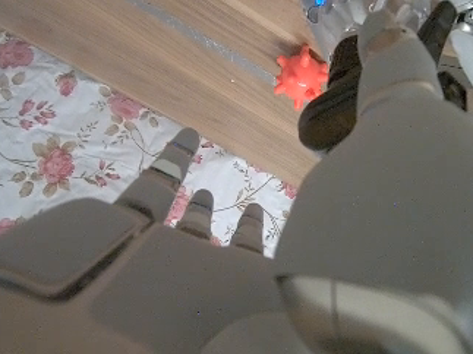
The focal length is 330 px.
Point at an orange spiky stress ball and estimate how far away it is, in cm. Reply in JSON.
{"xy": [305, 72], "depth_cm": 36.9}
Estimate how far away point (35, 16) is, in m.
0.521
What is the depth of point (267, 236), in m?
0.677
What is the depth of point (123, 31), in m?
0.476
